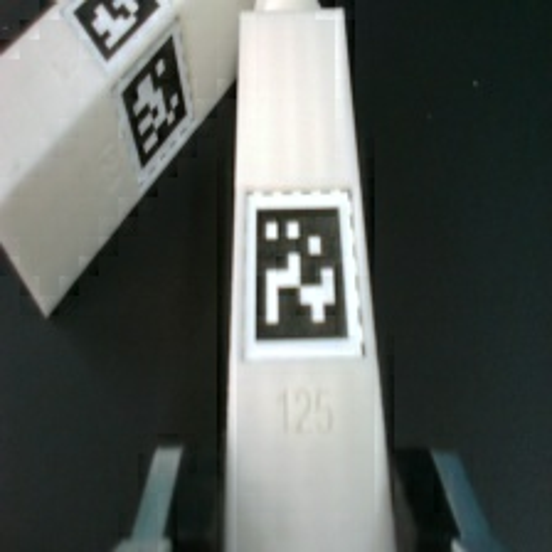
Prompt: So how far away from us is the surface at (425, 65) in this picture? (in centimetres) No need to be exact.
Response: 16cm or so.

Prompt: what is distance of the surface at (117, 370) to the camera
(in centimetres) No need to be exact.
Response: The camera is 12cm from the surface at (117, 370).

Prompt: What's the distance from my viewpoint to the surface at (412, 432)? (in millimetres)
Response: The camera is 111mm from the surface at (412, 432).

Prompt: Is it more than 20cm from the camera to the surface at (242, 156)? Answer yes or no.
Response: No.

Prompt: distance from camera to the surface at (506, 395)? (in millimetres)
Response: 114mm, roughly.

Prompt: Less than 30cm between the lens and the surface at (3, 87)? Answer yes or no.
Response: Yes.

